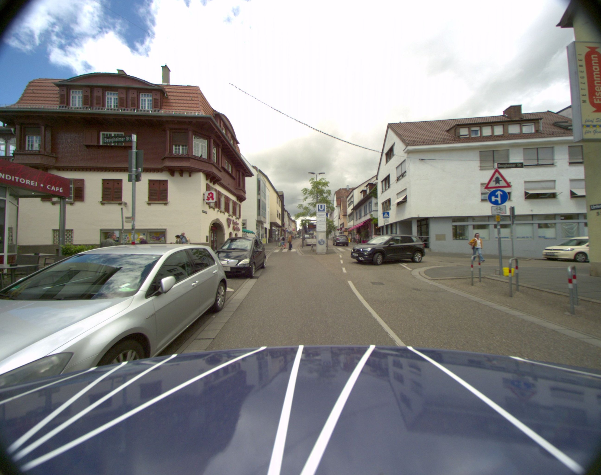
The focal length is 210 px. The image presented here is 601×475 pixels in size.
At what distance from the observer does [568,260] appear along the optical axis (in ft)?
44.4

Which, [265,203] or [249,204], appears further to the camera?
[265,203]

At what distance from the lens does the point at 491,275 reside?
27.0 feet

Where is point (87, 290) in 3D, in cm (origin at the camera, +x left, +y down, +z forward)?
(328, 76, 323)

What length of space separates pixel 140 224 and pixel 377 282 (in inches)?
600

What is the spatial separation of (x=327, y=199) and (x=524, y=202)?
52.2 ft

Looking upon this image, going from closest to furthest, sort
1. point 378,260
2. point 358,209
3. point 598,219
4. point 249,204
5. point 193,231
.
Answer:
point 598,219
point 378,260
point 193,231
point 249,204
point 358,209

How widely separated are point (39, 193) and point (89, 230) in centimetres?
869

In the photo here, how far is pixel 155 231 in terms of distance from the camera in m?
14.1

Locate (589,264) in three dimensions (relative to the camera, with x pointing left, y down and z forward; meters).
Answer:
(-9.11, 0.79, 6.68)

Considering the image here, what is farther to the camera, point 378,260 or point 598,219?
point 378,260

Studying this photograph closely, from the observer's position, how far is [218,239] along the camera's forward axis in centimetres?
1829

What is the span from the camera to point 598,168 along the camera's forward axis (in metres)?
6.52

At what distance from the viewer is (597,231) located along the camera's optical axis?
653 centimetres

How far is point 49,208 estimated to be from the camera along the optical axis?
13727 mm

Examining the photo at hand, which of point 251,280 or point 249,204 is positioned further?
point 249,204

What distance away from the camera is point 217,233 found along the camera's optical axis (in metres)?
18.3

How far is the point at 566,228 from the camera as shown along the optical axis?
661 inches

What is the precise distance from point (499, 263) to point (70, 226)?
2724cm

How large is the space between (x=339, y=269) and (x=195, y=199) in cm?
1074

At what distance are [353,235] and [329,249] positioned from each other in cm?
2408

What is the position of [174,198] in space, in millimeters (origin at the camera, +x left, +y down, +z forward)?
(8644, -2819, 14319)

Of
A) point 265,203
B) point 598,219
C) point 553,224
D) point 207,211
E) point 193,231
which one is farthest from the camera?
point 265,203
